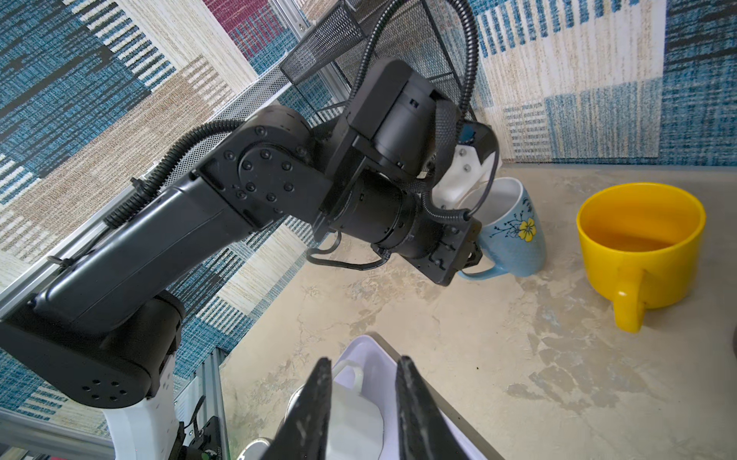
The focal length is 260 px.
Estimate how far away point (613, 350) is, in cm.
26.3
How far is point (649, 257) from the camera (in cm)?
21.5
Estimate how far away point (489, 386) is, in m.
0.305
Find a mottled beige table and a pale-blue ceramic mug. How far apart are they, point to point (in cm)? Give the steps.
Mottled beige table: pixel (478, 338), depth: about 34.7 cm
Pale-blue ceramic mug: pixel (515, 238), depth: about 28.8 cm
Gap in the image plane: about 12.8 cm
Depth gap = 34.7 - 28.8 = 5.9 cm
Total distance = sqrt(gap in the image plane^2 + depth gap^2) = sqrt(12.8^2 + 5.9^2) = 14.1 cm
